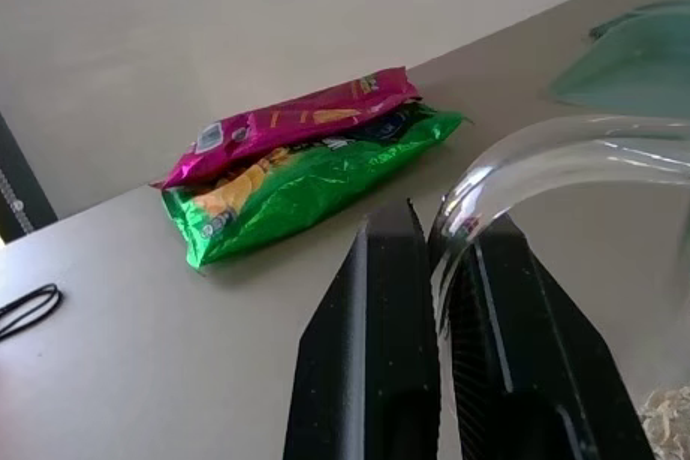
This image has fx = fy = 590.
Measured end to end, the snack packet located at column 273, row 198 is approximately 20 centimeters.
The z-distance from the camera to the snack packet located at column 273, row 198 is 37 centimeters.
